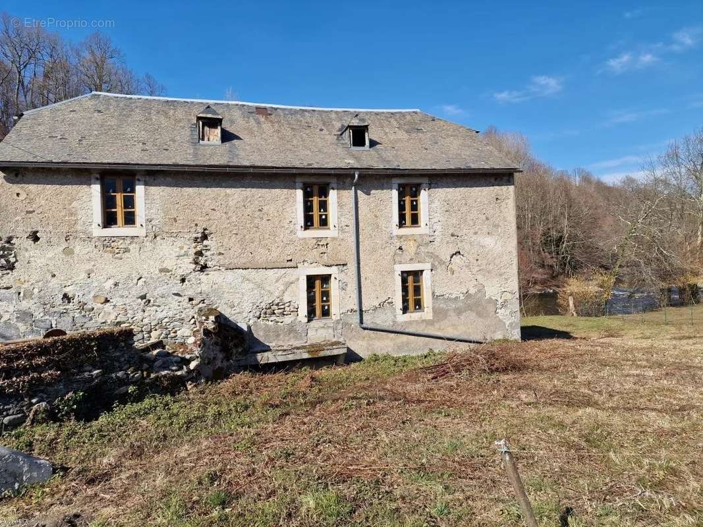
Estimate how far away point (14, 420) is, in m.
5.961
